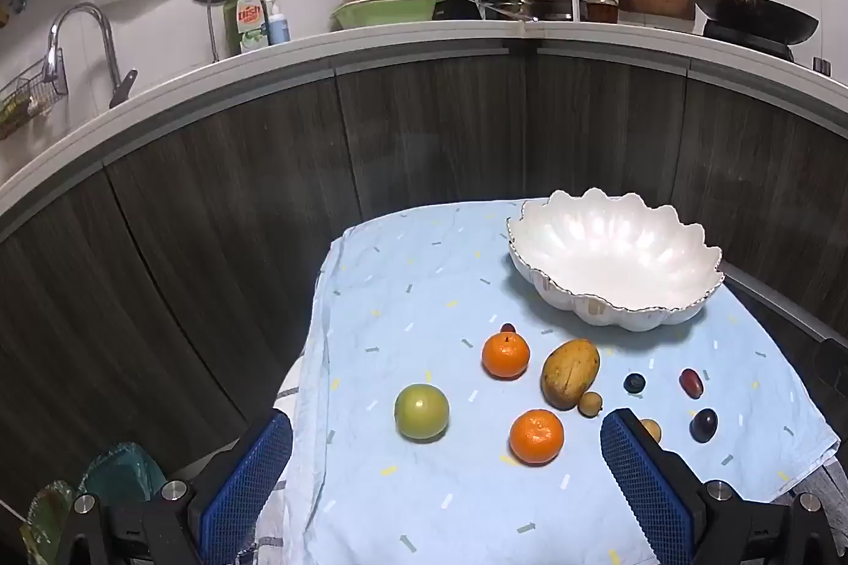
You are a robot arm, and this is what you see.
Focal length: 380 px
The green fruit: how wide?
I'd put it at 4.5 cm.
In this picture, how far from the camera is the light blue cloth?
26.6 cm, roughly.
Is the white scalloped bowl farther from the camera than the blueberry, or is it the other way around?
It's the white scalloped bowl.
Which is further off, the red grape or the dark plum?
The red grape is further away.
